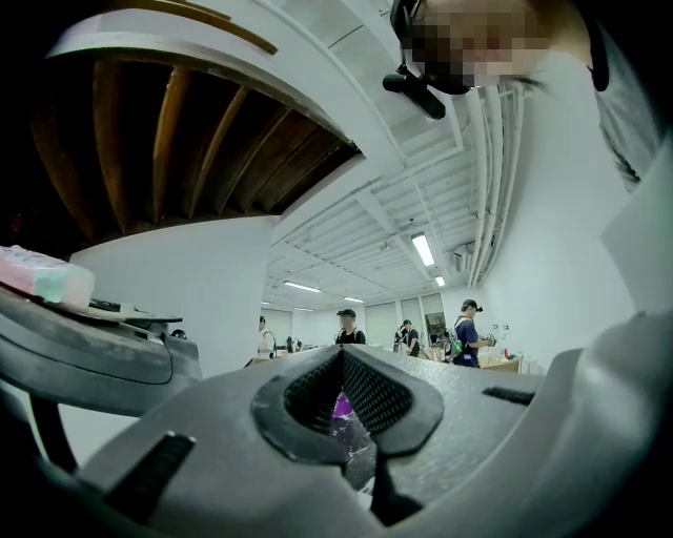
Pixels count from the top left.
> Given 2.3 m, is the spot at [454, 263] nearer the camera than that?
no
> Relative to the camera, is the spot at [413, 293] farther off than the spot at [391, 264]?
yes
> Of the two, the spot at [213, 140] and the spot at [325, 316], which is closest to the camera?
spot at [213, 140]
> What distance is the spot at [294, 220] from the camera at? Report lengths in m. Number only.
1.85
